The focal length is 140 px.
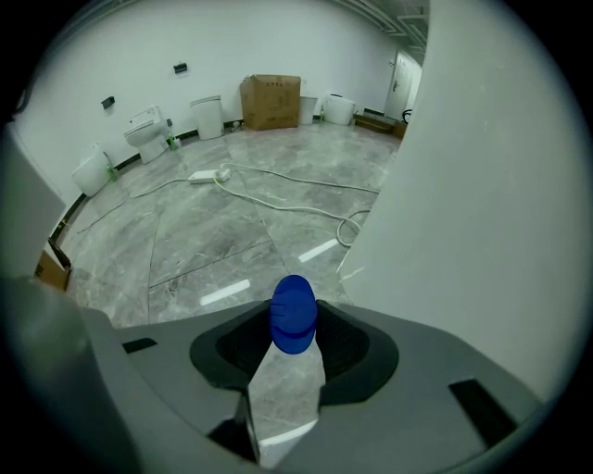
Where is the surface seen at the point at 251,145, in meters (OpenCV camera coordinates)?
(-0.361, -0.721, 1.014)

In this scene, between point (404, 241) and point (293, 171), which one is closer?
point (404, 241)

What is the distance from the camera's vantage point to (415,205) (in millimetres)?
147

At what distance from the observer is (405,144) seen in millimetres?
144

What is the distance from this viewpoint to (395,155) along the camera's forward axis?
3.667 feet

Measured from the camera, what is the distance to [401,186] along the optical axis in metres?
0.164

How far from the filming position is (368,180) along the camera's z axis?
2.220 feet

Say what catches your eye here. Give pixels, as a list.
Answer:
- blue cap [293,316]

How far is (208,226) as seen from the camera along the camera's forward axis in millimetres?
442

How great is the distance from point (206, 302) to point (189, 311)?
0.051 m

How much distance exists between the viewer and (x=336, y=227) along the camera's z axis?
45.3cm

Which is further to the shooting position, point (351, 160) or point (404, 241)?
point (351, 160)

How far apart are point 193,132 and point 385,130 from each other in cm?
335.9

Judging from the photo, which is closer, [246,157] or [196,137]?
[246,157]

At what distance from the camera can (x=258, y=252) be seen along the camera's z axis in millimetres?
386

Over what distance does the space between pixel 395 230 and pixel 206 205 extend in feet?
2.057

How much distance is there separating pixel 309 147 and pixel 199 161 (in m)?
0.841

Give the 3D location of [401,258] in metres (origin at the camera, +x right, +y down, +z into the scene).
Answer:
(0.157, 0.038, 0.176)
